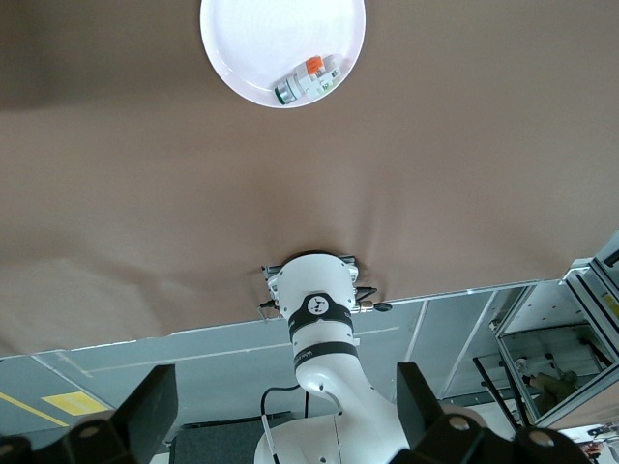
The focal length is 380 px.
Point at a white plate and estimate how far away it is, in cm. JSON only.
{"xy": [256, 39], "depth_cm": 43.5}
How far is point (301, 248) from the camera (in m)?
0.728
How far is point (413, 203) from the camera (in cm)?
67.5
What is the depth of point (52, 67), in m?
0.434
